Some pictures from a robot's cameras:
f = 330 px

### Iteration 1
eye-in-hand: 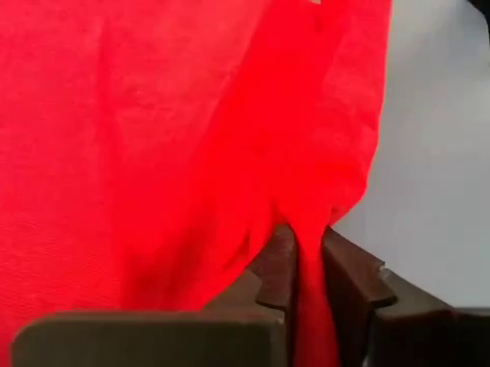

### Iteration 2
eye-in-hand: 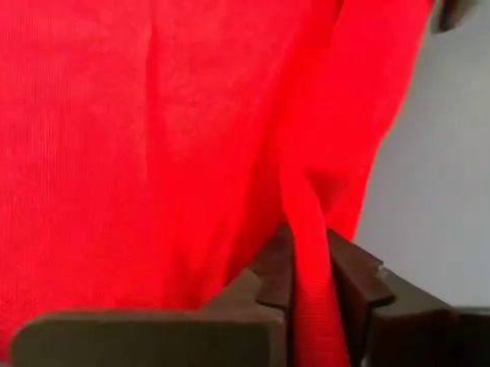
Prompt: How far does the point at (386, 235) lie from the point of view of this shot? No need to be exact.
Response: approx. 0.12 meters

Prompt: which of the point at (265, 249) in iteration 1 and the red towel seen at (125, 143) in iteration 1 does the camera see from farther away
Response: the red towel seen at (125, 143) in iteration 1

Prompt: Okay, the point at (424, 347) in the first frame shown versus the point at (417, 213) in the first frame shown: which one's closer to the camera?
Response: the point at (424, 347) in the first frame shown

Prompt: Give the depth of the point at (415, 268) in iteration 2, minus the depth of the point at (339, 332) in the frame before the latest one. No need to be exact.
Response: 0.05 meters

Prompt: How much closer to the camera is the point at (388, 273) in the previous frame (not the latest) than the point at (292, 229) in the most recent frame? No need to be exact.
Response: 0.03 meters

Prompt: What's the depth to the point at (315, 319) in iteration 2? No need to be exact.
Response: approx. 0.07 meters

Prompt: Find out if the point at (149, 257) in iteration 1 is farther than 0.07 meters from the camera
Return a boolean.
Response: true

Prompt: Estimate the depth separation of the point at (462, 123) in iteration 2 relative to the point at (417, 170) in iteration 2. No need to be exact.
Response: approx. 0.02 meters

